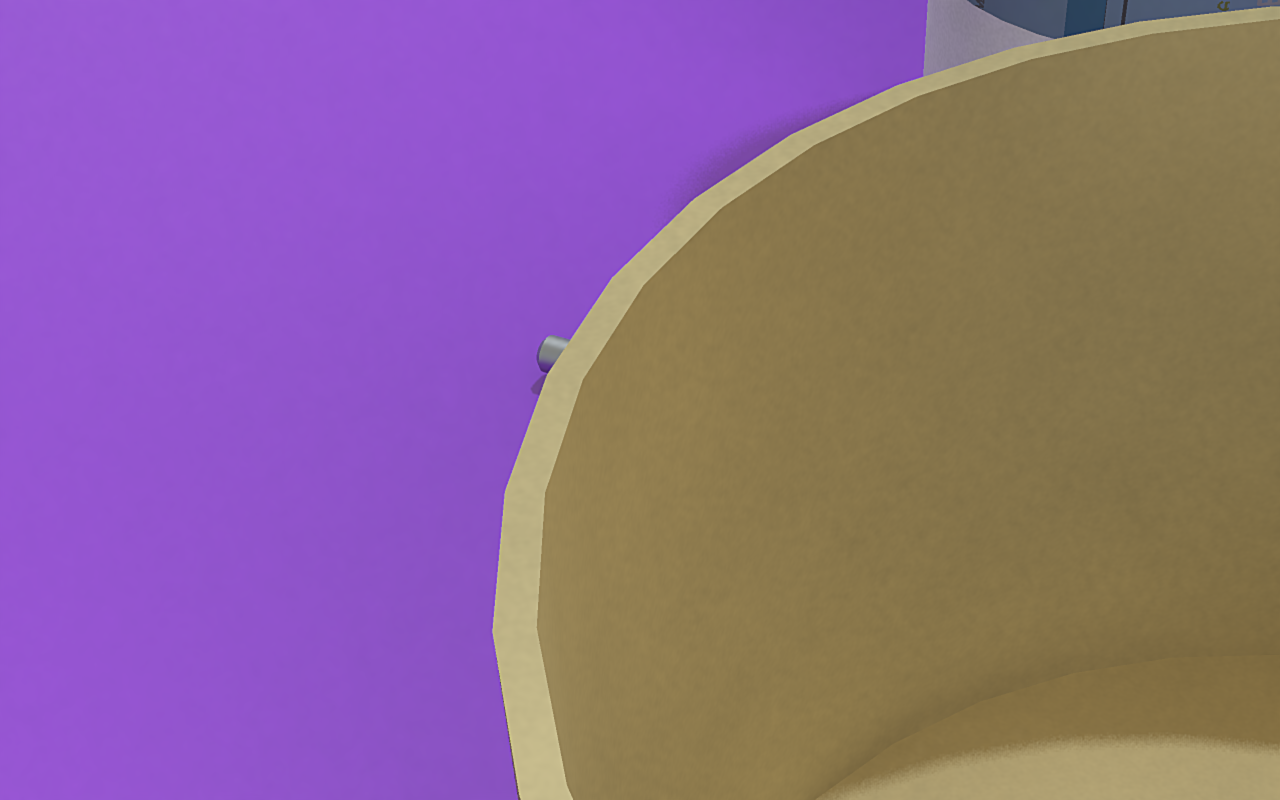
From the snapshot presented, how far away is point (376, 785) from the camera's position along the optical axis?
0.24 metres

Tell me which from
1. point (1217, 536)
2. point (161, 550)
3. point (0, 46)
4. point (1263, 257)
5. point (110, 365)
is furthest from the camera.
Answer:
point (0, 46)

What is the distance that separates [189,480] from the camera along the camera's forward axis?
293 mm

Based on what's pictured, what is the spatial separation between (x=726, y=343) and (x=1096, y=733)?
0.09 m

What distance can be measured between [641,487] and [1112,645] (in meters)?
0.10

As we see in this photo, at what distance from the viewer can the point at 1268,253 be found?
0.699 ft

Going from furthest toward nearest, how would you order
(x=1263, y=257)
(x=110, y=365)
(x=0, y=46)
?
(x=0, y=46) → (x=110, y=365) → (x=1263, y=257)

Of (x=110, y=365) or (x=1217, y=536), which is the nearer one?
(x=1217, y=536)

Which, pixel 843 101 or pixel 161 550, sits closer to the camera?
pixel 161 550

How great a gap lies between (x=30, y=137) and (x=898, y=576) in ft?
0.78

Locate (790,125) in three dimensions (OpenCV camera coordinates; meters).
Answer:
(0.030, -0.055, 0.378)

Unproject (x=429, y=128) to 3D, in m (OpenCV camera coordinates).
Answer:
(-0.043, -0.055, 0.382)

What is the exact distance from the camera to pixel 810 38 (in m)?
0.41

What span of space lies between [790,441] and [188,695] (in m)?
0.10

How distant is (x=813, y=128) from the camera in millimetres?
181

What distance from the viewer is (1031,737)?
239mm

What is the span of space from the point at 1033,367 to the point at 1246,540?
0.146 feet

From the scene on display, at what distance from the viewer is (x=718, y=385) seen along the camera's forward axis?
18.0 centimetres

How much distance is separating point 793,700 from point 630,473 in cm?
6.2

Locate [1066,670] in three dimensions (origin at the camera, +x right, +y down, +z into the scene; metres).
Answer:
(0.056, 0.036, 0.247)

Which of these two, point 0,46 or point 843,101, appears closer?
point 843,101

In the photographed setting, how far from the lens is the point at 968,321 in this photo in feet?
0.68

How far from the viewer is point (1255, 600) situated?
9.58 inches
